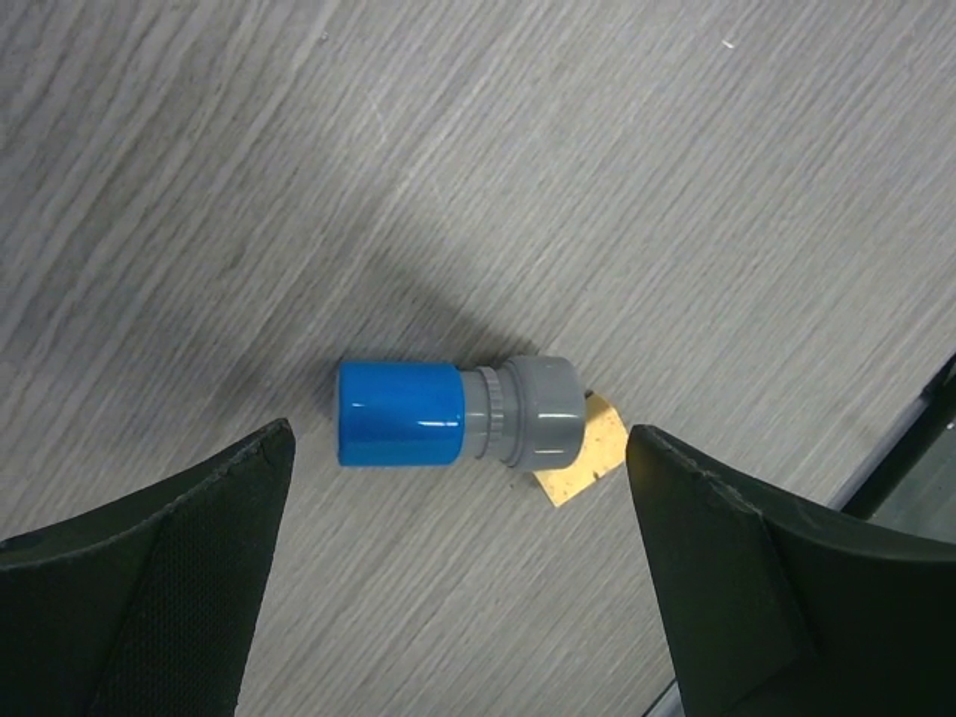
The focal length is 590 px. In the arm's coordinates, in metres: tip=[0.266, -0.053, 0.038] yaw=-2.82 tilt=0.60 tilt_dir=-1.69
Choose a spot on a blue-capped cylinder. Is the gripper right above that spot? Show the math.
Blue-capped cylinder: at (401, 414)
Going straight down, the gripper lands at: (465, 433)
Error right in the image ≈ -0.016 m
Error up in the image ≈ 0.006 m
Image right, in the arm's axes = (cos(yaw), sin(yaw)) = (cos(-2.82), sin(-2.82)) = (-0.949, -0.316)
Image up, in the arm's axes = (-sin(yaw), cos(yaw)) = (0.316, -0.949)
Move = error right × image right + error up × image up = -0.016 × (-0.949, -0.316) + 0.006 × (0.316, -0.949) = (0.017, -0.001) m
Goal = tip + move = (0.266, -0.053) + (0.017, -0.001) = (0.283, -0.054) m
Distance to move = √(0.017² + (-0.001)²) = 0.017 m
Lined up (within 0.02 m)? 0.017 < 0.02, so yes
